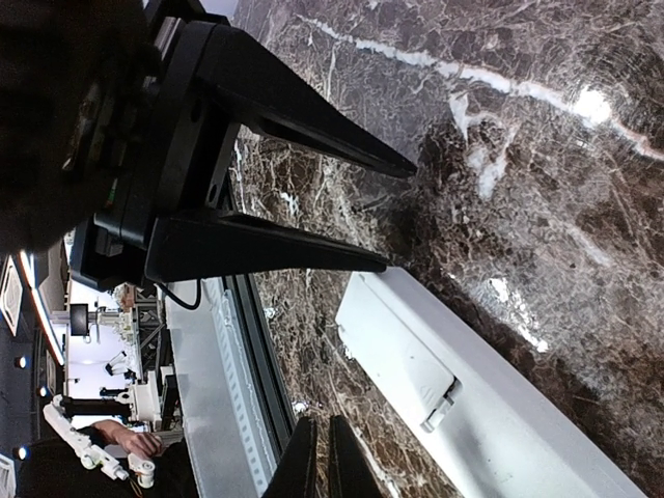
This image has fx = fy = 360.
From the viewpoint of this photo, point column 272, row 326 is 10.1 inches away.
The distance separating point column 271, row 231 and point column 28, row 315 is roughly 226.1 inches.
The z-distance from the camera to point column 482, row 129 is 4.4 inches.
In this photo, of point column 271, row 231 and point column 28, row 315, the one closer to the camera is point column 271, row 231.
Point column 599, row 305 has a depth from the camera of 3.0 inches.
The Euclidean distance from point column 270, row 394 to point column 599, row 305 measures 9.3 inches.
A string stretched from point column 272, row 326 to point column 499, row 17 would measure 9.2 inches.
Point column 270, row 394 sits 10.1 inches from the camera.
